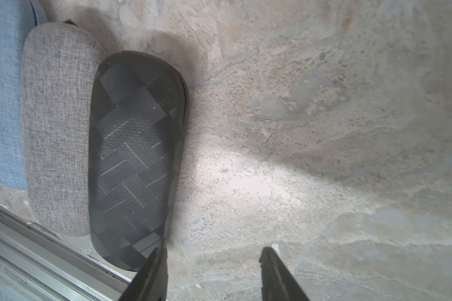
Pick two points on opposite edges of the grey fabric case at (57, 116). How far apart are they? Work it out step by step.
Actual size: about 15.8 cm
Opposite edges: (49, 228), (65, 23)
Size in pixels = sqrt((65 - 49)^2 + (228 - 23)^2) = 206 px
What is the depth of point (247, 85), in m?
0.137
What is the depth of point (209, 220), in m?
0.169
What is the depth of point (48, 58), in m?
0.143
